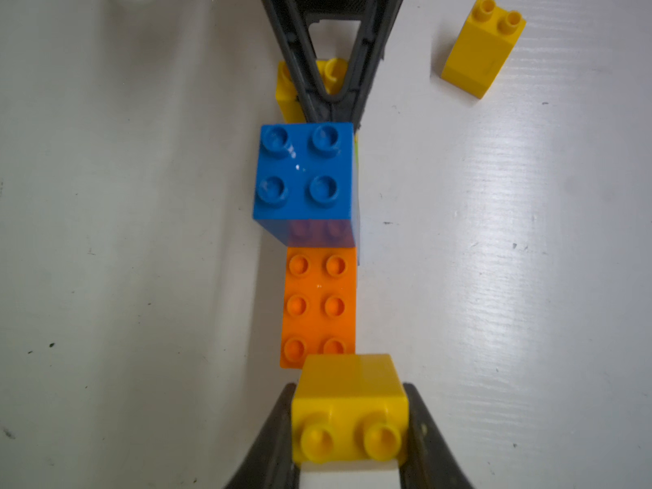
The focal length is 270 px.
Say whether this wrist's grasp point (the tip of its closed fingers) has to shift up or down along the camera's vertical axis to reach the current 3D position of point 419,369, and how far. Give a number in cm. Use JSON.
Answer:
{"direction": "down", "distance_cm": 2.4}

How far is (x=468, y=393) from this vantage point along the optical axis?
164 millimetres

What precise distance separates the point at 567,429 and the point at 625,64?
8.78 inches

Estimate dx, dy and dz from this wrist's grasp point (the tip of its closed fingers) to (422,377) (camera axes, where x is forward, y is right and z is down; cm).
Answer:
(7.4, 5.3, 2.9)

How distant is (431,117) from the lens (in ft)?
0.584

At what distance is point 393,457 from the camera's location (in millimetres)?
70

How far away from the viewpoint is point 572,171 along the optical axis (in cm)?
16.2

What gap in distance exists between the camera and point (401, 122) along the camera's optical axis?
0.181 metres

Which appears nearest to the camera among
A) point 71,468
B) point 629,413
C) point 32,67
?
point 629,413

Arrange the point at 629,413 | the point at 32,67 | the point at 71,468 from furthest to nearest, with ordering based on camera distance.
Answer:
the point at 32,67
the point at 71,468
the point at 629,413

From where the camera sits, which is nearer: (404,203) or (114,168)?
(404,203)

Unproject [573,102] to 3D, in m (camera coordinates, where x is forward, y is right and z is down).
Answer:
(0.165, 0.163, -0.088)

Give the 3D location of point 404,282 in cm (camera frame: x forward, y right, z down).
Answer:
(17.4, 5.2, 2.3)

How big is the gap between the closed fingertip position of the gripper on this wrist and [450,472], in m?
0.042

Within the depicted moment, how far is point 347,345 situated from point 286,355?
28 millimetres

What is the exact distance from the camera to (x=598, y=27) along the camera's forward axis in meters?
0.165

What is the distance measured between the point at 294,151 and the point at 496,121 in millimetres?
151

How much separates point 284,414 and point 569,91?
0.238 metres

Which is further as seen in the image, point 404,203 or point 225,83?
point 225,83

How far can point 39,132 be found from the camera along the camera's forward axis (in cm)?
22.2

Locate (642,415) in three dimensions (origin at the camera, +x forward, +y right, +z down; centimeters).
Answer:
(14.8, 19.2, 9.7)

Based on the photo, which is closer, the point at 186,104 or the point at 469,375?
the point at 469,375

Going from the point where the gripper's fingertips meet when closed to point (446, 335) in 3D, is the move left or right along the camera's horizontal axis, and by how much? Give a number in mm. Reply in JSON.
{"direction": "right", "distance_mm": 68}

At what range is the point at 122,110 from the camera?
0.213 m

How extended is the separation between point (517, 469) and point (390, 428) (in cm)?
15.8

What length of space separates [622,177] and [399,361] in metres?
0.181

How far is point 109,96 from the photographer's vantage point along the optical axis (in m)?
0.215
